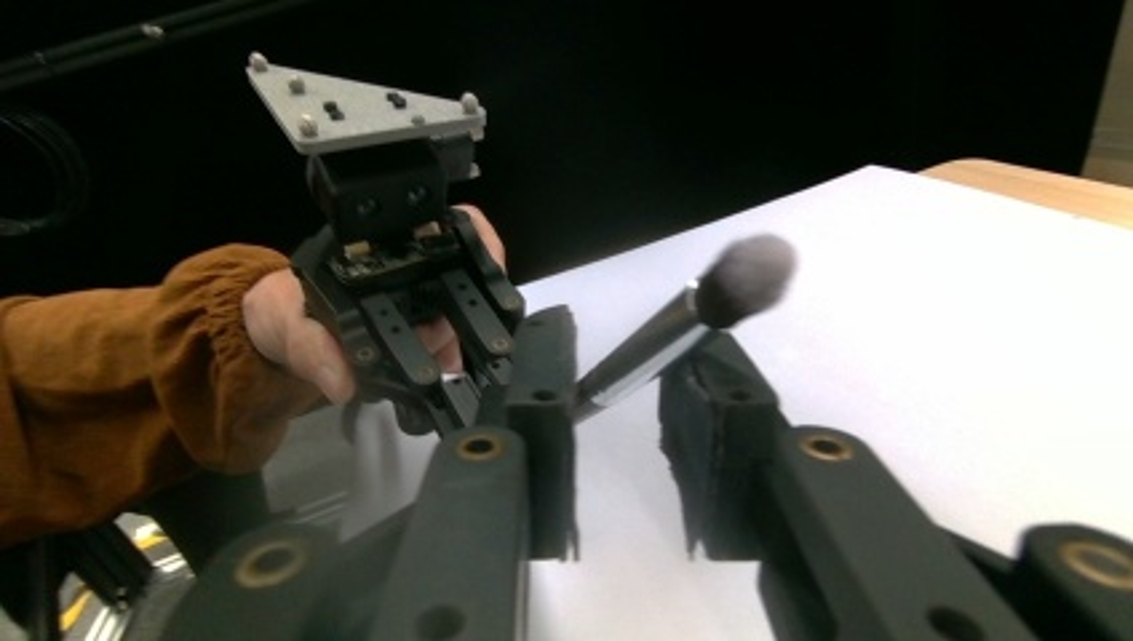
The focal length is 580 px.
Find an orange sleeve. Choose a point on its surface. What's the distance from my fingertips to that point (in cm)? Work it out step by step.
Where the fingertips would meet: at (611, 352), depth ≈ 11.2 cm
Orange sleeve: at (148, 399), depth ≈ 30.4 cm
Ahead = object depth - fingertip depth = 30.4 - 11.2 = 19.2 cm
Right of the fingertips ≈ -22.9 cm
Down from the fingertips ≈ 3.6 cm
Total distance = √(ahead² + right² + down²) = √(19.2² + (-22.9)² + 3.6²) = 30.1 cm
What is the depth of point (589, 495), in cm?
28.5
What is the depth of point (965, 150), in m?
0.980
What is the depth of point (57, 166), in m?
0.724
